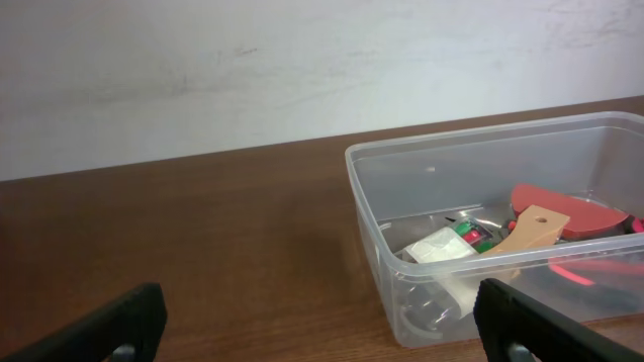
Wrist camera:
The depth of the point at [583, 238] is 11.8 in.
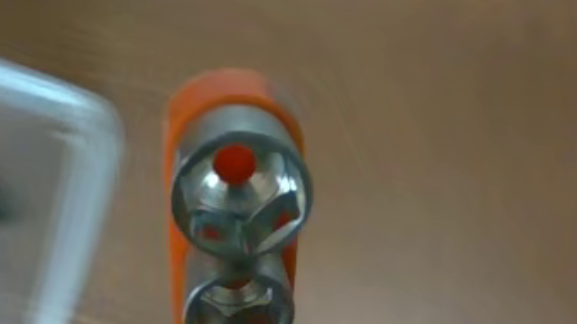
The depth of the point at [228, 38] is 13.9 in.
